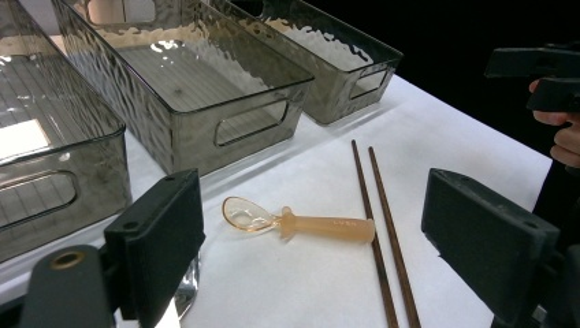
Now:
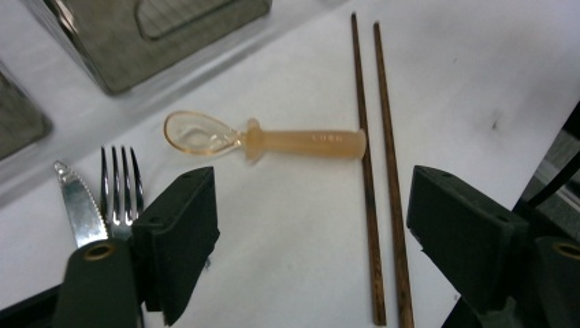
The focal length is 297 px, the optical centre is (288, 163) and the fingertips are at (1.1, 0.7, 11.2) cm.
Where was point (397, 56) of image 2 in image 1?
[388, 170]
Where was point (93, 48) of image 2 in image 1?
[184, 147]
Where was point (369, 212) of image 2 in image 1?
[383, 285]
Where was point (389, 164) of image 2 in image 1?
[394, 248]
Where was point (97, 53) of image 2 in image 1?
[183, 151]
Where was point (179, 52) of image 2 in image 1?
[231, 158]
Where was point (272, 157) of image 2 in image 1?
[301, 238]
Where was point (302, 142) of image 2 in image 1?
[325, 226]
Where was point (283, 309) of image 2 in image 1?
out of view
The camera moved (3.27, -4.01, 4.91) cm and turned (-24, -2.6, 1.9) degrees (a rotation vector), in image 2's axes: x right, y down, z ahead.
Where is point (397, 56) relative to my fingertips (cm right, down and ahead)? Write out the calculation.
In image 1: (388, 170)
Lens distortion: small
Without the rotation = (388, 170) rotated by (24, 2.6, -1.9) degrees = (411, 34)
Disparity in y = 34 - 56 = -22 px
Pixels from centre = 34 - 163 = -129 px
Depth = (focal length × move down - pixels from centre × move ahead) / disparity = (297 × (-4.01) - (-129) × 4.91) / (-22) = (-1190.97 - (-633.39)) / (-22) = -557.58 / (-22) = 25.3 cm
Right of the camera = (x - centre x) × depth / focal length = (397 - 288) × 25.3 / 297 = 9.3 cm
Down from the camera = (y - centre y) × depth / focal length = (56 - 163) × 25.3 / 297 = -9.1 cm
Offset = (right, down, depth) - fingertips = (9.3, -9.1, 25.3) - (1.1, 0.7, 11.2) = (8.2, -9.8, 14.1) cm
Would the fingertips close on that exact spot? no
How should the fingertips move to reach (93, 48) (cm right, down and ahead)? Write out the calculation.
In image 1: (184, 147)
Lens distortion: small
Without the rotation = (184, 147) rotated by (24, 2.6, -1.9) degrees = (185, 16)
Disparity in x = 185 - 93 = 92 px
Pixels from centre = 185 - 288 = -103 px
Depth = (focal length × move right - pixels from centre × move ahead) / disparity = (297 × 3.27 - (-103) × 4.91) / 92 = (971.19 - (-505.73)) / 92 = 1476.92 / 92 = 16.1 cm
Right of the camera = (x - centre x) × depth / focal length = (93 - 288) × 16.1 / 297 = -10.6 cm
Down from the camera = (y - centre y) × depth / focal length = (48 - 163) × 16.1 / 297 = -6.2 cm
Offset = (right, down, depth) - fingertips = (-10.6, -6.2, 16.1) - (1.1, 0.7, 11.2) = (-11.7, -6.9, 4.9) cm
Would the fingertips close on that exact spot? no
